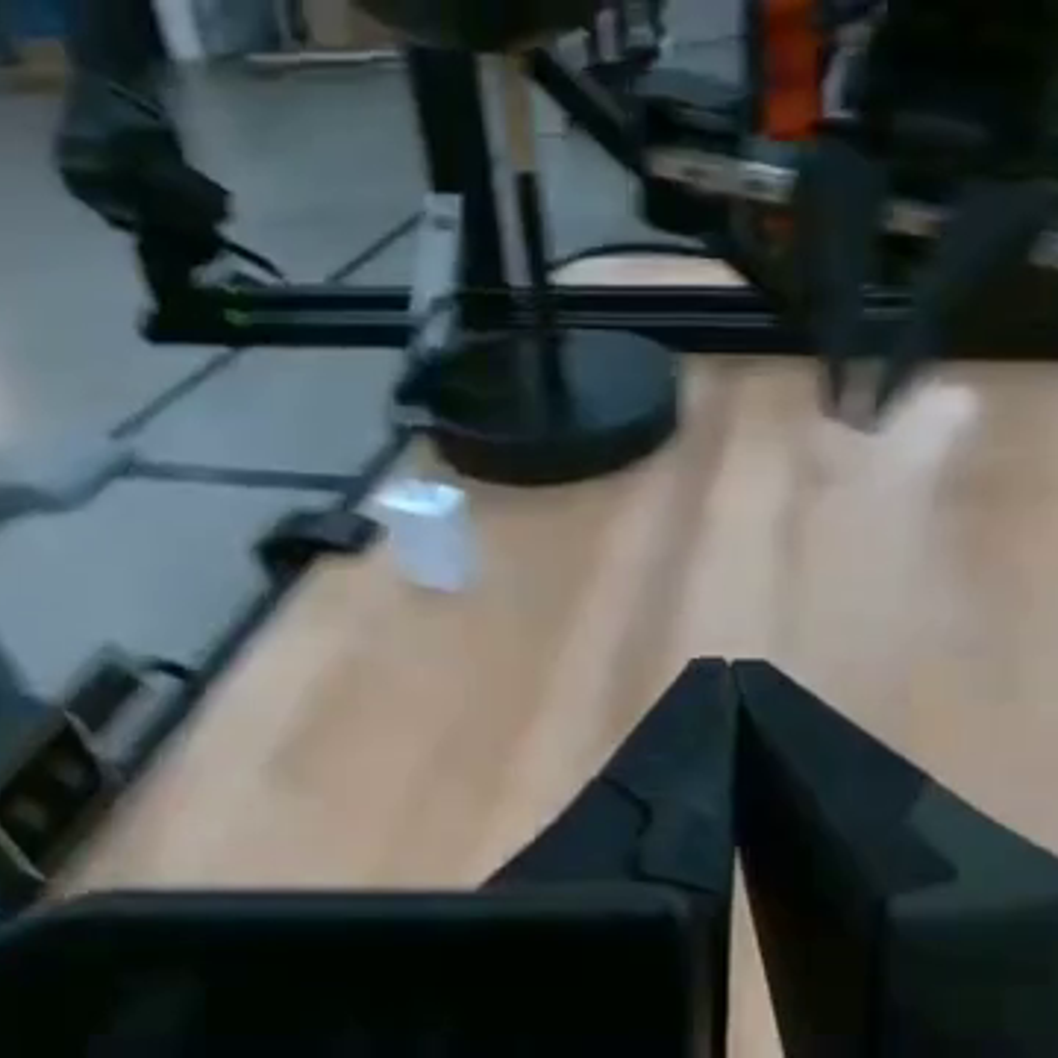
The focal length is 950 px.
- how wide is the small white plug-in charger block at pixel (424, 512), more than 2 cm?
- Yes.
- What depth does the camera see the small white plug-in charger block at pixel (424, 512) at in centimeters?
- Roughly 41.6 cm.
